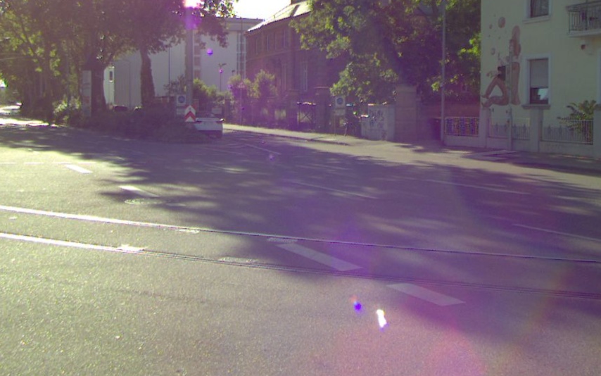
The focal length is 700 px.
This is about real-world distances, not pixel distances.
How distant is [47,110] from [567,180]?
5621cm

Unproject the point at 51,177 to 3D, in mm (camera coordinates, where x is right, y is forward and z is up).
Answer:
(-4901, 13462, 189)

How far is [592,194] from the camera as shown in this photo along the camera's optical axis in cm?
1263

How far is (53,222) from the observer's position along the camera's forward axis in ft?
27.4

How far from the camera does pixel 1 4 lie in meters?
62.1

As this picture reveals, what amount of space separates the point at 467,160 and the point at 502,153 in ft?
10.6

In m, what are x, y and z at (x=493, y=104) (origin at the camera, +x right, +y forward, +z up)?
(8.19, 30.30, 3.46)

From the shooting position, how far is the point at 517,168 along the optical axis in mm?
18288

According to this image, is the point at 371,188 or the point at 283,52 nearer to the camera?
the point at 371,188

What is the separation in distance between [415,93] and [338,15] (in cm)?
544

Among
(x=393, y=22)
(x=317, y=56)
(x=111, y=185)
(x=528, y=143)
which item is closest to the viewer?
(x=111, y=185)

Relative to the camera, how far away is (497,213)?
10085mm

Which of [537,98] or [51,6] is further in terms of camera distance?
[51,6]

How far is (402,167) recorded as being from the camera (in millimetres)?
18221

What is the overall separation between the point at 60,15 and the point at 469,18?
97.1 feet

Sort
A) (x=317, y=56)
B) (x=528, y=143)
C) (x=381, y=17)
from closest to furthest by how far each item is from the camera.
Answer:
1. (x=528, y=143)
2. (x=381, y=17)
3. (x=317, y=56)

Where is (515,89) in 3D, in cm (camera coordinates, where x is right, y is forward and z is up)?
(775, 2581, 347)

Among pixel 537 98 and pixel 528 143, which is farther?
pixel 537 98

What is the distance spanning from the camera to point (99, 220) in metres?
8.71

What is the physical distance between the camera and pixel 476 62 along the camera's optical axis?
37.2m

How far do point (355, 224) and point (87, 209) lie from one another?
3677 mm

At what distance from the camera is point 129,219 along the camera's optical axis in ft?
28.9

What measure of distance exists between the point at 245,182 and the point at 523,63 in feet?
61.3
